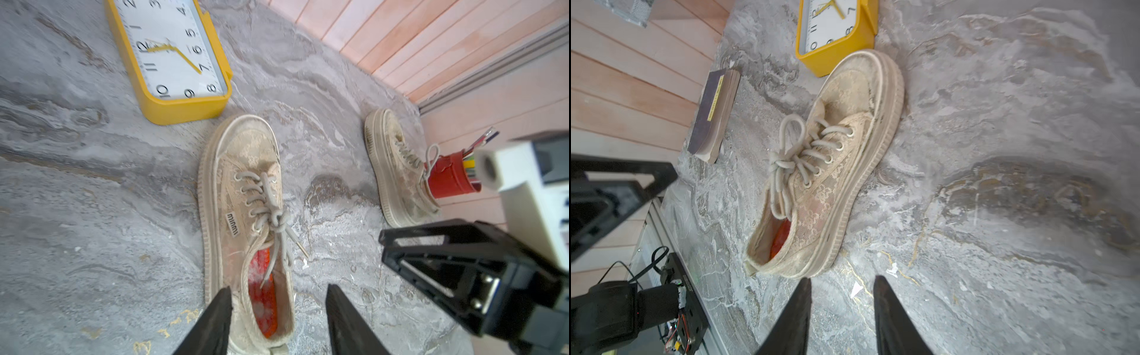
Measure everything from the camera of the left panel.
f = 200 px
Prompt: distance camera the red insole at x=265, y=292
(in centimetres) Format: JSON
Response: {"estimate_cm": 20.6}

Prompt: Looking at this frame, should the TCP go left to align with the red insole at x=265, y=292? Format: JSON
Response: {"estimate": true}

